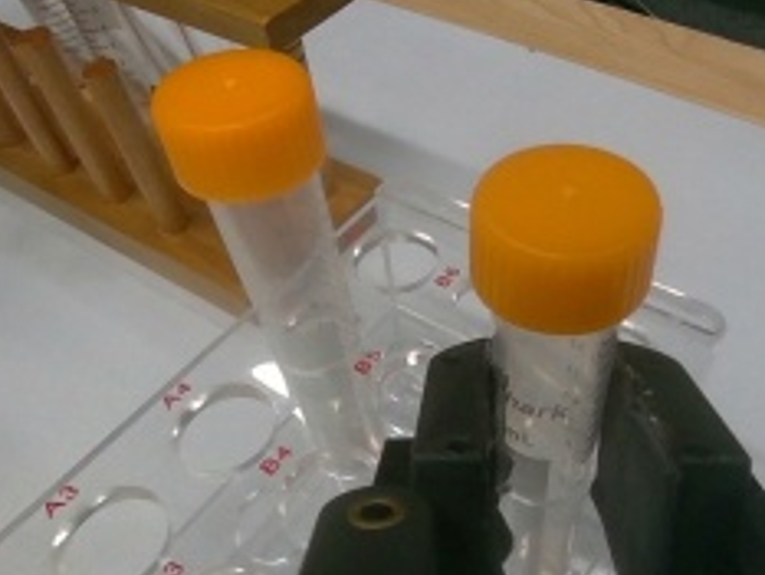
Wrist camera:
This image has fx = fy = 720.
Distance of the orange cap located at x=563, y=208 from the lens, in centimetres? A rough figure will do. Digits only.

7

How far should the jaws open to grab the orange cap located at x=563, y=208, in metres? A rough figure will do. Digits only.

0.02

